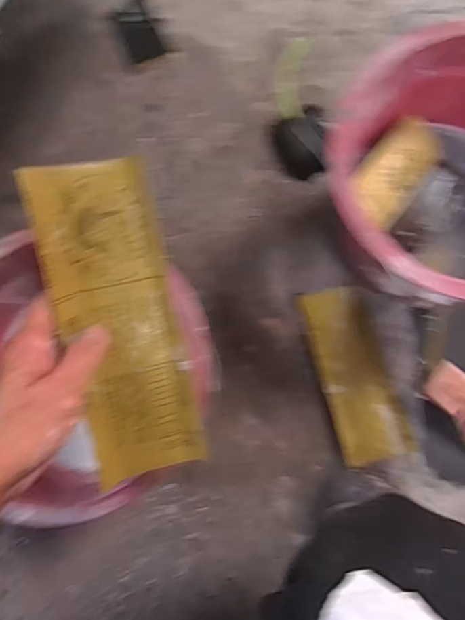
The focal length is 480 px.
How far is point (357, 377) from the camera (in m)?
0.63
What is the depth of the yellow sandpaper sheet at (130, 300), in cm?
33.9
